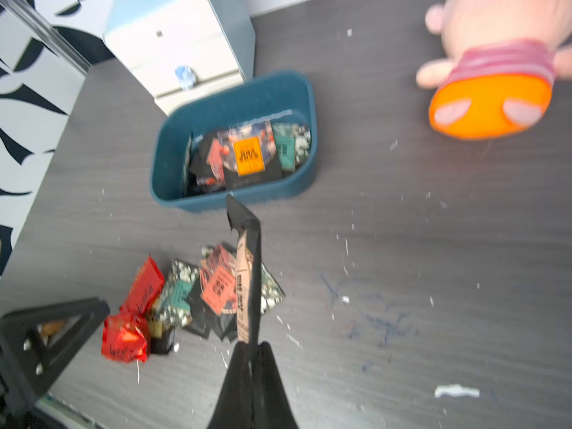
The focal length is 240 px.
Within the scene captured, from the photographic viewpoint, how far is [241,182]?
0.31m

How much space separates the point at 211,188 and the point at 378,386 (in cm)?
29.1

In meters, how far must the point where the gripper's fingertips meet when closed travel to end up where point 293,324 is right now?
0.20

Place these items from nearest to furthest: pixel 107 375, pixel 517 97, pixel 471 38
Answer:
pixel 517 97 < pixel 471 38 < pixel 107 375

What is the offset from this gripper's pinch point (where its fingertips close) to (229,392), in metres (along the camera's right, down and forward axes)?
(-0.006, -0.004, -0.027)

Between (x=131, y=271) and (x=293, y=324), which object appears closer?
(x=293, y=324)

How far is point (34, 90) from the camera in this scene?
55.6 cm

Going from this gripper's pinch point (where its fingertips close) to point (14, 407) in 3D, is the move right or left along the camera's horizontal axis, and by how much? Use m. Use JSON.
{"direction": "left", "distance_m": 0.188}

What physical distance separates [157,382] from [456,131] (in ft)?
1.48

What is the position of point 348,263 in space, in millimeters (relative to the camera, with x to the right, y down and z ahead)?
(70, 52, 284)

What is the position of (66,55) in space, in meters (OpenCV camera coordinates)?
(-0.603, -0.406, 0.596)

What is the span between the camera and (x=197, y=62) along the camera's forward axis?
0.35m

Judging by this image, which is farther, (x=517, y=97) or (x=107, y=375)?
(x=107, y=375)

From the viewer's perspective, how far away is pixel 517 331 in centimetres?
23.1

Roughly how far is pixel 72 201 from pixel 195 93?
1.165 ft

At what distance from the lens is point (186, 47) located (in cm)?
33.6

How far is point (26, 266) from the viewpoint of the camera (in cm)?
45.3

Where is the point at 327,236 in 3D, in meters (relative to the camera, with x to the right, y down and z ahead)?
(0.048, 0.025, 0.299)

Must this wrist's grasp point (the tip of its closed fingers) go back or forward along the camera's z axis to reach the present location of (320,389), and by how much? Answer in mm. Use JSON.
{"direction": "forward", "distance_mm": 159}

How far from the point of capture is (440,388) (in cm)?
23.1

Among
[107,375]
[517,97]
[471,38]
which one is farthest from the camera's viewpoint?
[107,375]

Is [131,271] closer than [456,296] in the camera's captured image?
No

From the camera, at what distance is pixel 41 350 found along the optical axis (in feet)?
0.56

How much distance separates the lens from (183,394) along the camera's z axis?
0.29 meters

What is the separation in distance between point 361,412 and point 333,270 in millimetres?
127

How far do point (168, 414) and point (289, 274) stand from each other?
0.736 ft

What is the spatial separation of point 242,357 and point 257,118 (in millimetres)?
364
